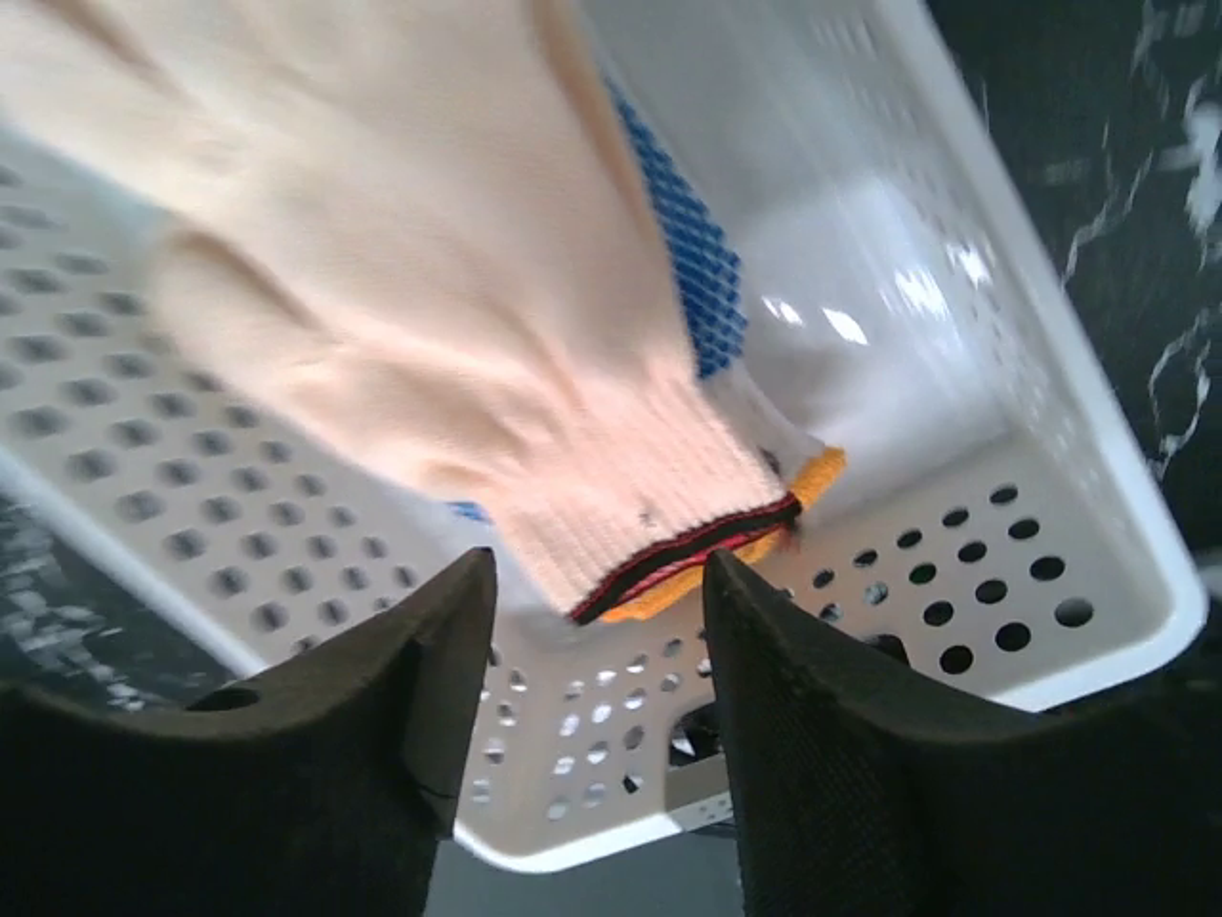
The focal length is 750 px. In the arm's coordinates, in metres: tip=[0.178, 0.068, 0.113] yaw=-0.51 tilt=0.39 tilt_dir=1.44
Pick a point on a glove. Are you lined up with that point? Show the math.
Glove: at (413, 256)
Where the gripper would land: (628, 465)
Offset right in the picture ≈ -0.049 m
Offset up in the picture ≈ 0.049 m
Picture right, in the arm's axes = (cos(yaw), sin(yaw)) = (cos(-0.51), sin(-0.51)) = (0.873, -0.488)
Picture up, in the arm's axes = (-sin(yaw), cos(yaw)) = (0.488, 0.873)
Move = offset right × picture right + offset up × picture up = -0.049 × (0.873, -0.488) + 0.049 × (0.488, 0.873) = (-0.019, 0.067) m
Target = tip + move = (0.178, 0.068) + (-0.019, 0.067) = (0.159, 0.135) m
Distance to move = √((-0.019)² + 0.067²) = 0.070 m
Lined up (within 0.02 m)? 0.070 ≥ 0.02, so no
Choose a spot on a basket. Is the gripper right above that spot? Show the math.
Basket: at (995, 533)
Where the gripper would land: (628, 465)
Offset right in the picture ≈ 0.100 m
Offset up in the picture ≈ -0.027 m
Picture right, in the arm's axes = (cos(yaw), sin(yaw)) = (cos(-0.51), sin(-0.51)) = (0.873, -0.488)
Picture up, in the arm's axes = (-sin(yaw), cos(yaw)) = (0.488, 0.873)
Move = offset right × picture right + offset up × picture up = 0.100 × (0.873, -0.488) + (-0.027) × (0.488, 0.873) = (0.074, -0.072) m
Target = tip + move = (0.178, 0.068) + (0.074, -0.072) = (0.252, -0.004) m
Distance to move = √(0.074² + (-0.072)²) = 0.103 m
Lined up (within 0.02 m)? 0.103 ≥ 0.02, so no
